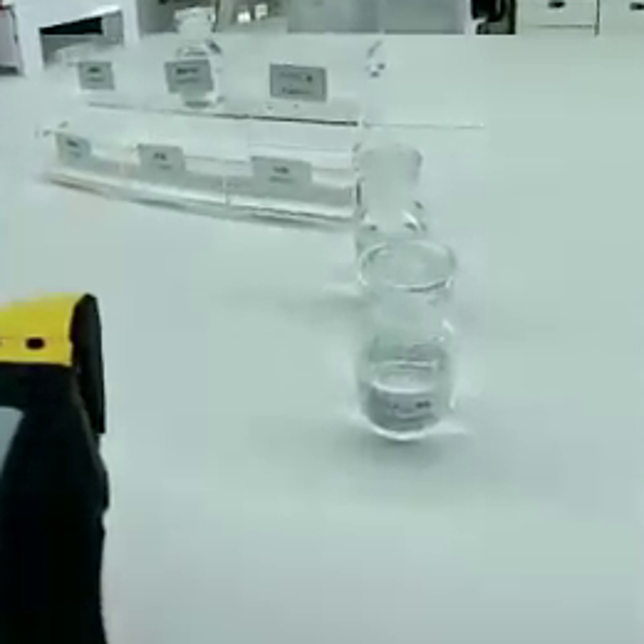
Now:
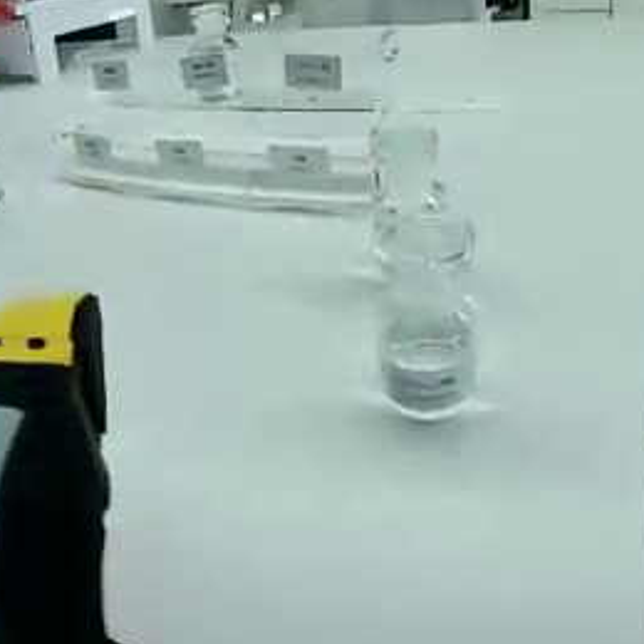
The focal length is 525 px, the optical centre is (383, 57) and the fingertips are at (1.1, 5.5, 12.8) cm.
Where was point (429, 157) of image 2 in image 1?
[411, 178]
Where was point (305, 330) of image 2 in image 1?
[284, 344]
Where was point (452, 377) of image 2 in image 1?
[428, 400]
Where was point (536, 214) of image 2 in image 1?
[517, 234]
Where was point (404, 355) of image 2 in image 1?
[382, 376]
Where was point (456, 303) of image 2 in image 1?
[435, 329]
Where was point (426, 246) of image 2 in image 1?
[408, 272]
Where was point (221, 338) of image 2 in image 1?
[200, 348]
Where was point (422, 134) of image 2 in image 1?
[405, 156]
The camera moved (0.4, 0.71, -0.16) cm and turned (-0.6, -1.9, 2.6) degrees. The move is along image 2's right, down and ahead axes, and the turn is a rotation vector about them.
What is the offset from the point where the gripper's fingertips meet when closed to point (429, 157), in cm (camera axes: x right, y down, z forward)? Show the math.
Same point in image 1: (411, 178)
Lens distortion: too large to triangulate
Depth by eye ≈ 29.2 cm
Right of the camera = (x - centre x) * depth / focal length = (429 - 383) * 29.2 / 525 = 2.6 cm
Down from the camera = (y - centre y) * depth / focal length = (157 - 57) * 29.2 / 525 = 5.6 cm
Offset = (right, down, depth) - fingertips = (2.6, 5.6, 29.2) - (1.1, 5.5, 12.8) = (1.5, 0.1, 16.4) cm
Between the fingers? no
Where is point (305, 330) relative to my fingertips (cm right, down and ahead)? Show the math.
Same point in image 1: (284, 344)
Lens distortion: too large to triangulate
Depth by eye ≈ 25.9 cm
Right of the camera ≈ -4.3 cm
Down from the camera ≈ 15.1 cm
Offset = (right, down, depth) - fingertips = (-4.3, 15.1, 25.9) - (1.1, 5.5, 12.8) = (-5.4, 9.6, 13.1) cm
Between the fingers? no
